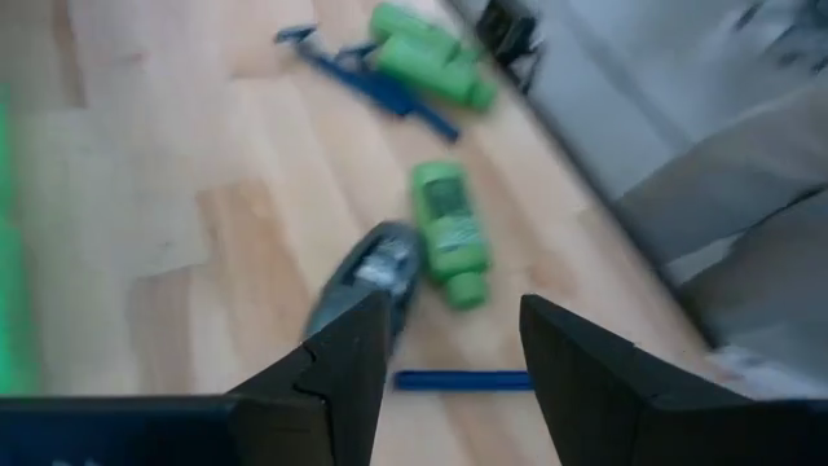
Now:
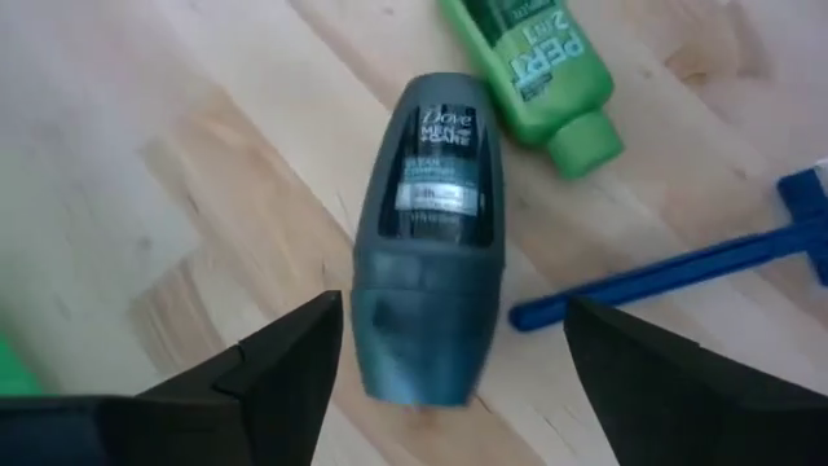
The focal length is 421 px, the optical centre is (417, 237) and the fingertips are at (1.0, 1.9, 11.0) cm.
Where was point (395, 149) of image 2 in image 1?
[363, 250]
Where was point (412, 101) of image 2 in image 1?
[380, 230]
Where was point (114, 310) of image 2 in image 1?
[117, 280]
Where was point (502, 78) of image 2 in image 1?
[432, 239]
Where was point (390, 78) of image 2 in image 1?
[368, 216]
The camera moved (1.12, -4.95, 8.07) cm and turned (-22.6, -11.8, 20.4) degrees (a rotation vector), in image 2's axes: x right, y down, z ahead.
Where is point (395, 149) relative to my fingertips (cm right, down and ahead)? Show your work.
In image 1: (363, 250)
Lens distortion: small
Without the rotation = (363, 250) rotated by (22.6, 11.8, -20.4) degrees = (426, 84)
Parallax in y = 84 − 149 = -65 px
Pixels from centre = 84 − 237 = -153 px
Depth = (focal length × move down − pixels from centre × move ahead) / parallax = (421 × (-4.95) − (-153) × 8.07) / (-65) = (-2083.95 − (-1234.71)) / (-65) = -849.24 / (-65) = 13.1 cm
Right of the camera = (x − centre x) × depth / focal length = (395 − 417) × 13.1 / 421 = -0.7 cm
Down from the camera = (y − centre y) × depth / focal length = (149 − 237) × 13.1 / 421 = -2.7 cm
Offset = (right, down, depth) − fingertips = (-0.7, -2.7, 13.1) − (1.0, 1.9, 11.0) = (-1.7, -4.6, 2.1) cm
Between the fingers? no
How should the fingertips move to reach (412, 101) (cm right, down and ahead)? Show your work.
In image 1: (380, 230)
Lens distortion: small
Without the rotation = (380, 230) rotated by (22.6, 11.8, -20.4) degrees = (435, 55)
Parallax in y = 55 − 101 = -46 px
Pixels from centre = 55 − 237 = -182 px
Depth = (focal length × move down − pixels from centre × move ahead) / parallax = (421 × (-4.95) − (-182) × 8.07) / (-46) = (-2083.95 − (-1468.74)) / (-46) = -615.21 / (-46) = 13.4 cm
Right of the camera = (x − centre x) × depth / focal length = (412 − 417) × 13.4 / 421 = -0.2 cm
Down from the camera = (y − centre y) × depth / focal length = (101 − 237) × 13.4 / 421 = -4.3 cm
Offset = (right, down, depth) − fingertips = (-0.2, -4.3, 13.4) − (1.0, 1.9, 11.0) = (-1.2, -6.2, 2.4) cm
Between the fingers? no
